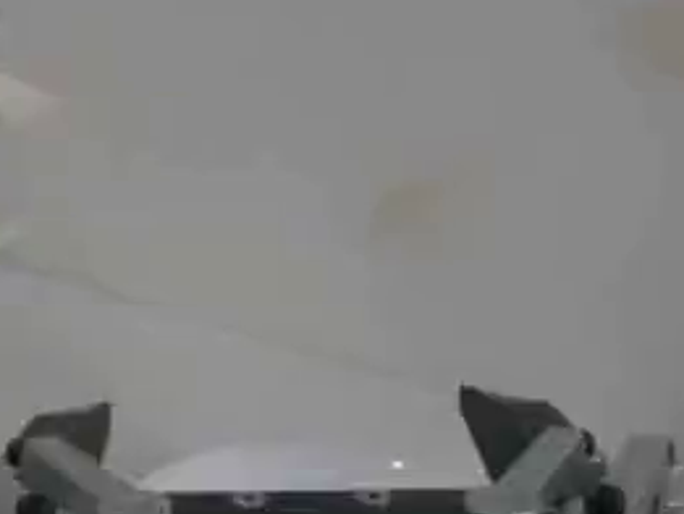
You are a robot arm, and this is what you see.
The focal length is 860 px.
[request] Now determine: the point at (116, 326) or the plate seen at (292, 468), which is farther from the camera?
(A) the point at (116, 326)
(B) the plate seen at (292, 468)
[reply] (A)
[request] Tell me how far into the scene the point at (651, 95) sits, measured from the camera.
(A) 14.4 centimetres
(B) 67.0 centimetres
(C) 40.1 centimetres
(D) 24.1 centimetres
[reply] (B)
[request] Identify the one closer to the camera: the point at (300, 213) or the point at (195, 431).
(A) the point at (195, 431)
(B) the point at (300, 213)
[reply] (A)
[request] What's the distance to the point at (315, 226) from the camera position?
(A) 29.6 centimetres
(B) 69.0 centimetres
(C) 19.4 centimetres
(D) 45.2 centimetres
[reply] (B)
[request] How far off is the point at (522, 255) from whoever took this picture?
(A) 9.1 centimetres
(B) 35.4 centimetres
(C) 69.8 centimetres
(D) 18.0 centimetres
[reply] (C)
